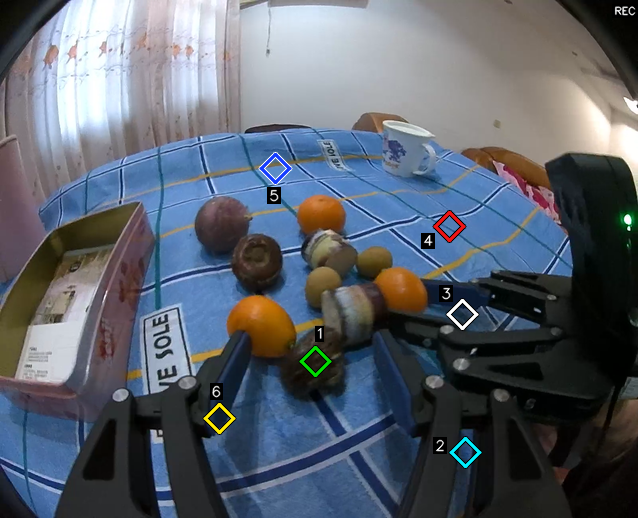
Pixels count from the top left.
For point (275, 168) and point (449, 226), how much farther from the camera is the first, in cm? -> 12.0 cm
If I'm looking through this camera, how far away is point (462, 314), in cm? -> 16.4 cm
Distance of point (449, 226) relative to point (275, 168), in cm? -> 28.9 cm
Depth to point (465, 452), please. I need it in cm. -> 8.5 cm
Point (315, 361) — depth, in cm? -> 10.1 cm
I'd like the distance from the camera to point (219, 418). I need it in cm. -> 6.5 cm
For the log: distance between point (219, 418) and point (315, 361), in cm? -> 4.9 cm
